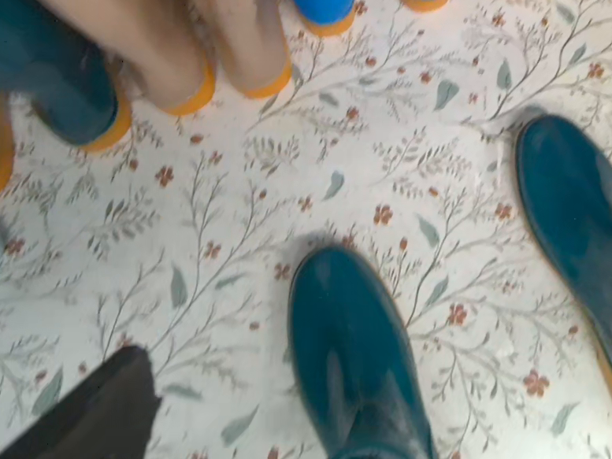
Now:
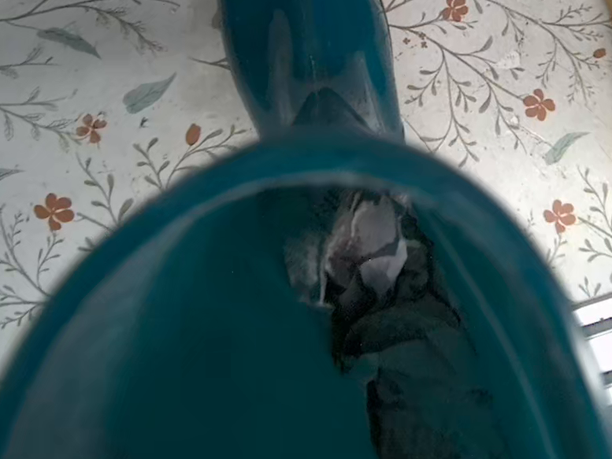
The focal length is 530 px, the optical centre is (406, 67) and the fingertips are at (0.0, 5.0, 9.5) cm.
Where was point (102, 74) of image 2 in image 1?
[205, 415]
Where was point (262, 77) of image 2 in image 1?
[324, 403]
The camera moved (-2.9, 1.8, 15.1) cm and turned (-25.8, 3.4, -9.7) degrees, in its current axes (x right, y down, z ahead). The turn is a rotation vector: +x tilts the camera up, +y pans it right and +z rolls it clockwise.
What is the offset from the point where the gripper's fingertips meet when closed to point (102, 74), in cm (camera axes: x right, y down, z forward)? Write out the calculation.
Same point in image 1: (205, 415)
Lens distortion: small
With the camera's turn undone = (205, 415) rotated by (25.8, -3.4, 9.7) degrees = (170, 108)
Parallax in x = 170 - 102 = 68 px
Pixels from centre = 170 - 406 = -236 px
Depth = (focal length * move right - pixels from centre * move ahead) / parallax = (530 * (-2.9) - (-236) * 15.1) / 68 = (-1537 - (-3563.6)) / 68 = 2026.6 / 68 = 29.8 cm
Right of the camera = (x - centre x) * depth / focal length = (102 - 406) * 29.8 / 530 = -17.1 cm
Down from the camera = (y - centre y) * depth / focal length = (74 - 67) * 29.8 / 530 = 0.4 cm
Offset = (right, down, depth) - fingertips = (-17.1, 0.4, 29.8) - (0.0, 5.0, 9.5) = (-17.1, -4.6, 20.3) cm
Between the fingers? no
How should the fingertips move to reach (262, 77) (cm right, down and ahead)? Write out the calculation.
Same point in image 1: (324, 403)
Lens distortion: small, but non-square pixels can throw off triangulation
Depth by eye ≈ 25.5 cm
Right of the camera = (x - centre x) * depth / focal length = (262 - 406) * 25.5 / 530 = -6.9 cm
Down from the camera = (y - centre y) * depth / focal length = (77 - 67) * 25.5 / 530 = 0.5 cm
Offset = (right, down, depth) - fingertips = (-6.9, 0.5, 25.5) - (0.0, 5.0, 9.5) = (-6.9, -4.5, 16.0) cm
Between the fingers? no
